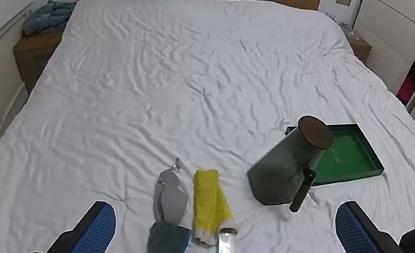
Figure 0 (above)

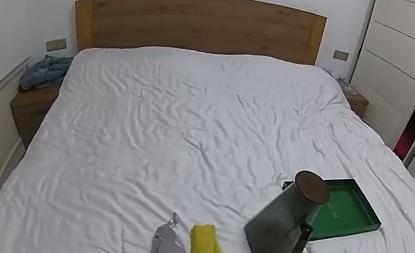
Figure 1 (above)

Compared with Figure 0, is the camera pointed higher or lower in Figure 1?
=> higher
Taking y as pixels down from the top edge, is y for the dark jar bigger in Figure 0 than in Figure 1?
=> no
